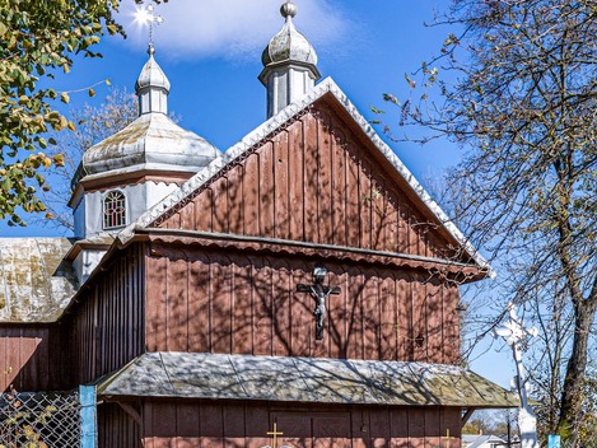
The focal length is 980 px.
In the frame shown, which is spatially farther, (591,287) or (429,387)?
(429,387)

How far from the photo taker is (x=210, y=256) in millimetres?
15374

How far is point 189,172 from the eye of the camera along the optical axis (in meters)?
24.0

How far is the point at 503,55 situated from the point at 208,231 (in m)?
5.61

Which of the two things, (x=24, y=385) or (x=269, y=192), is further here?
(x=24, y=385)

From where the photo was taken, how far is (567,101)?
11977 mm

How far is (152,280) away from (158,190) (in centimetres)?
937

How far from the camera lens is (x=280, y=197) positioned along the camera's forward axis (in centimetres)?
1611

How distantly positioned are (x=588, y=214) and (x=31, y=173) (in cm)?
688

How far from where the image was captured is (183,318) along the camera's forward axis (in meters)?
15.0

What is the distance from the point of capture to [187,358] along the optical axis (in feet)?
48.4

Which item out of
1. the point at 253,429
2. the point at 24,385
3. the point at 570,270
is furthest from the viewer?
the point at 24,385

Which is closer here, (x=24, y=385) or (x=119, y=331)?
(x=119, y=331)

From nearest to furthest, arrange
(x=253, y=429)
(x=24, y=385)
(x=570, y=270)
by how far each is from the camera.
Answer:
(x=570, y=270)
(x=253, y=429)
(x=24, y=385)

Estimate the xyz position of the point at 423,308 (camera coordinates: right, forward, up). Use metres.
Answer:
(2.19, 17.52, -1.51)

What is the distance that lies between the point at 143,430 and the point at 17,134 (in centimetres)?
483

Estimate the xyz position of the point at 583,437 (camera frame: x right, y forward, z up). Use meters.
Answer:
(4.92, 17.20, -3.71)

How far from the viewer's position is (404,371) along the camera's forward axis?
16578 millimetres

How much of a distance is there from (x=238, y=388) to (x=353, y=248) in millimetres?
3479

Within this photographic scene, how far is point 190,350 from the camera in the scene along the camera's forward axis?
14951 millimetres

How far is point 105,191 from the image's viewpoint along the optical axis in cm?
2487

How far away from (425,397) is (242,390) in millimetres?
3286

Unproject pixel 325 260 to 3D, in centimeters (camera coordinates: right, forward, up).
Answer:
(42, 1632, -61)
